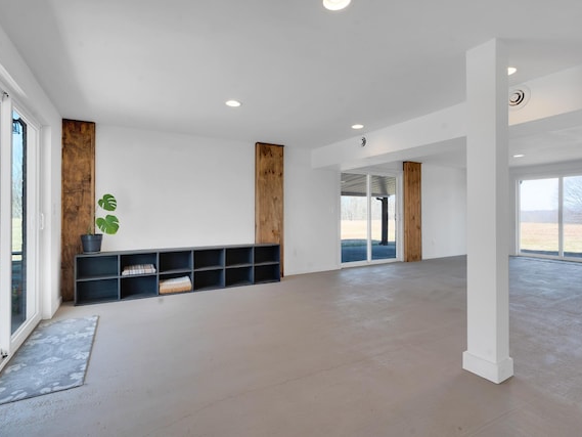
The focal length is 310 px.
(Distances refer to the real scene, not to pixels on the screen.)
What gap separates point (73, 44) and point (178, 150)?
9.00 feet

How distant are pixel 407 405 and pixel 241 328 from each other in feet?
5.80

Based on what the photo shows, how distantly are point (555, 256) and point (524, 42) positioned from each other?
7986mm

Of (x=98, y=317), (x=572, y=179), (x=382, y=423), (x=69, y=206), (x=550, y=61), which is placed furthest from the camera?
(x=572, y=179)

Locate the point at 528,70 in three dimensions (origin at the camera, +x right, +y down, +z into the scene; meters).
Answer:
(2.05, -1.29, 2.81)

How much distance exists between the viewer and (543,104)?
9.62 ft

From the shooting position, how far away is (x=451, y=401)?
1988 mm

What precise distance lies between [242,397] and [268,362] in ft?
1.62

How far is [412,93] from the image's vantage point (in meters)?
3.38

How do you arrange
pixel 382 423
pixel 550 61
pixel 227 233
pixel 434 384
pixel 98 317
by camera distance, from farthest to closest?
pixel 227 233 > pixel 98 317 > pixel 550 61 > pixel 434 384 > pixel 382 423

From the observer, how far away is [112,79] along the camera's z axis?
2.93m

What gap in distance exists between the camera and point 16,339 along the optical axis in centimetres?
266

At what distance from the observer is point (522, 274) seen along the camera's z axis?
20.2 feet

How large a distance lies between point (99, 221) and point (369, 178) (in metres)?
5.61

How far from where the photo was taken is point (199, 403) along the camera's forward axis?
192cm

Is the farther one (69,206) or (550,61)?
(69,206)

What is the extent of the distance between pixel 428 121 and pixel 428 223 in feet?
15.8

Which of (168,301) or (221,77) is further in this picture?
(168,301)

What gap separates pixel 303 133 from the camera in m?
5.07

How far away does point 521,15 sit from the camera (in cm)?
205

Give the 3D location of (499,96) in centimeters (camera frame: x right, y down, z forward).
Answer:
(146, -86, 227)

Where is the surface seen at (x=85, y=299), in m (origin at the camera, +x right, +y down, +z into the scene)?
(-2.78, 1.09, 4.15)

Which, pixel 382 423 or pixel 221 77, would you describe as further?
pixel 221 77
